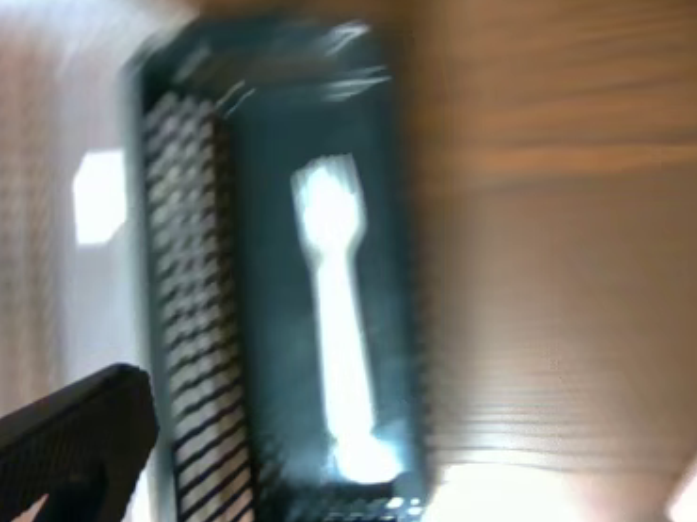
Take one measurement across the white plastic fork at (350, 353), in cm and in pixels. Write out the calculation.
True size ≈ 19.1 cm
Opposite edges: (322, 159), (369, 482)
Size in the image = √((369 - 322)² + (482 - 159)²) = 326 px
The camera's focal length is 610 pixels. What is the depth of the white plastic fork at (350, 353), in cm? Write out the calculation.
Distance = focal length × true size / size in the image = 610 × 19.1 / 326 = 35.7 cm
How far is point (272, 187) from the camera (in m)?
0.36
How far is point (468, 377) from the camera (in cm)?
35.5
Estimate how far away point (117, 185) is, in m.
0.38
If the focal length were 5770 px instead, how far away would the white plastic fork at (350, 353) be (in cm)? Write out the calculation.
Distance = focal length × true size / size in the image = 5770 × 19.1 / 326 = 338.1 cm
